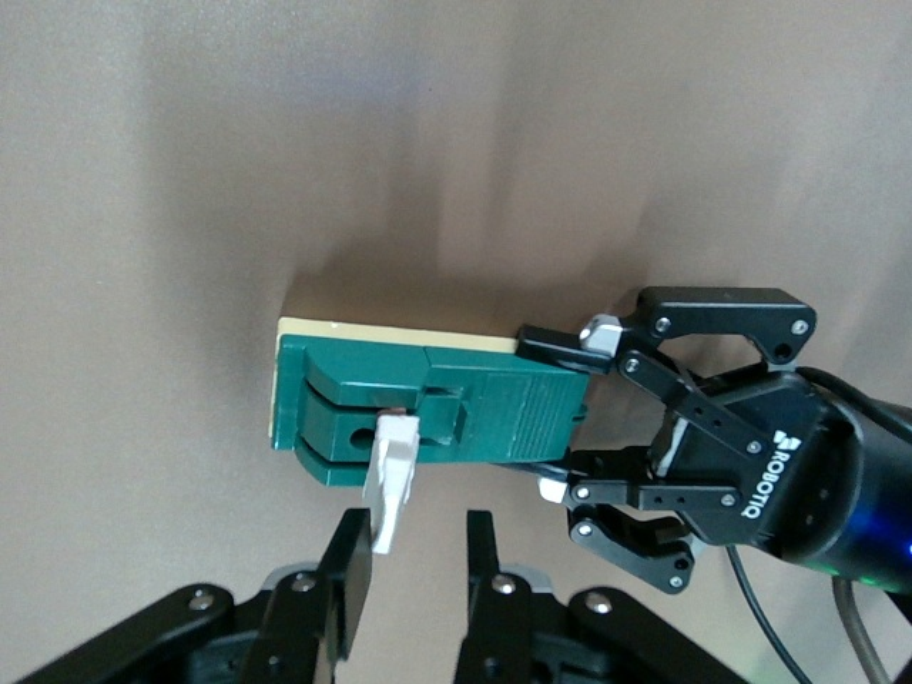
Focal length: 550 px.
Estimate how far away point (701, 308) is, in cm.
20.0
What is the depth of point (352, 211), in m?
0.20
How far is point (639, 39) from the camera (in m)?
0.19
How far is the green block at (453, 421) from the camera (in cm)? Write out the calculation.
Physical size ≈ 11.7 cm
Opposite edges: (274, 406), (572, 431)
Size in pixels = √((572 − 274)² + (431 − 406)²) = 299 px
Depth = focal length × physical size / size in pixels = 550 × 11.7 / 299 = 21.5 cm
